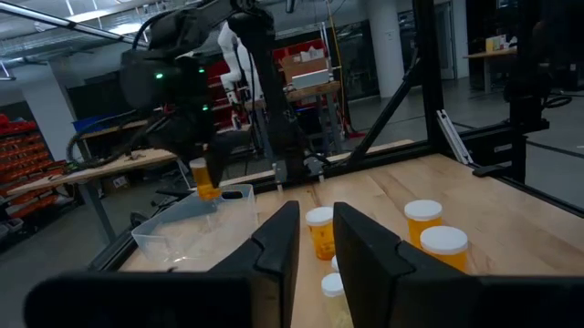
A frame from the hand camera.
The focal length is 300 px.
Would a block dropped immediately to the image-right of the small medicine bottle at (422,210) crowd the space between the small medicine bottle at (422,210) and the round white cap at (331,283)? no
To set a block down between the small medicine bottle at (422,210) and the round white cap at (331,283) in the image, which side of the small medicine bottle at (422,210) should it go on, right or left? left
